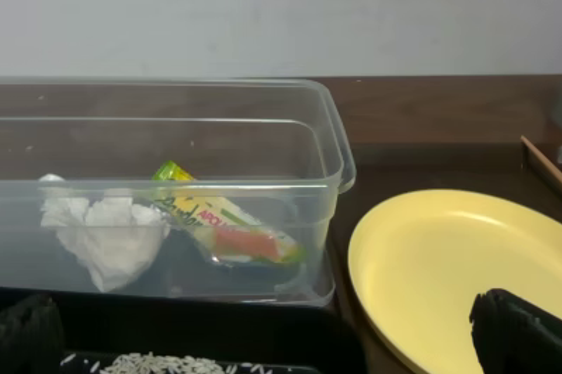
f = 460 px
How far do the fingertips need to slide left or right to match up with the yellow plate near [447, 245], in centimeters?

Best guess: 13.9cm right.

Determine the axial distance between the fingertips and the white tissue. Report lengths in centimeters.

Roughly 14.1cm ahead of the tips.

Report the depth value at the yellow plate. Report lengths in centimeters.

34.4cm from the camera.

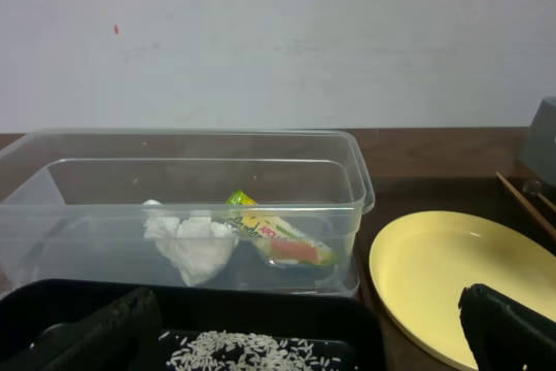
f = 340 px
How far do the fingertips need to slide left or right to match up with the white tissue, in centimeters?

Best guess: 8.5cm left.

Determine the axial distance between the fingertips and the white tissue. Report lengths in centimeters.

Roughly 14.0cm ahead of the tips.

Report the depth value at the yellow plate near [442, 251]. Report lengths in centimeters.

34.4cm from the camera.

